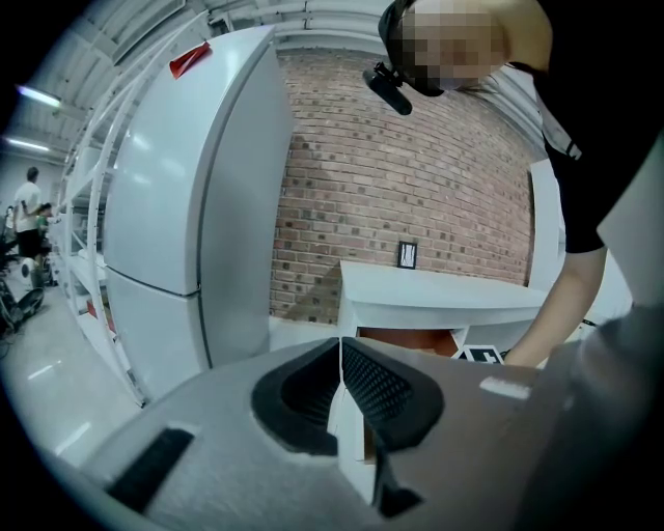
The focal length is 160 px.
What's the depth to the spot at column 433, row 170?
~79.8 cm
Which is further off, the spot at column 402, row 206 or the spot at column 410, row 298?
the spot at column 402, row 206
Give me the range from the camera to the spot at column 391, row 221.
~83.4 cm
